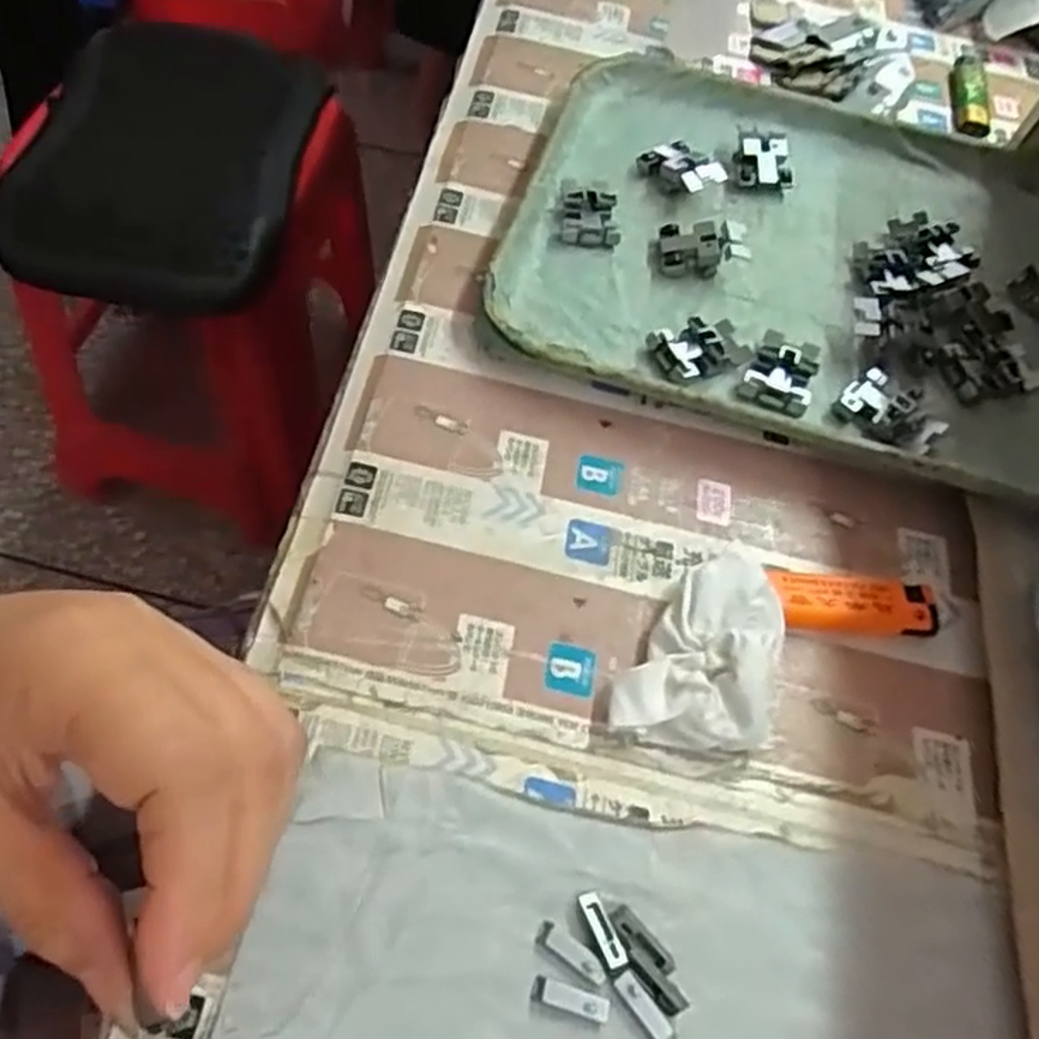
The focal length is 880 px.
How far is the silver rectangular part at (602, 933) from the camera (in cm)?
30.6
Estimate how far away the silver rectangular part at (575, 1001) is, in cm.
29.6
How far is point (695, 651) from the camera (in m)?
0.35
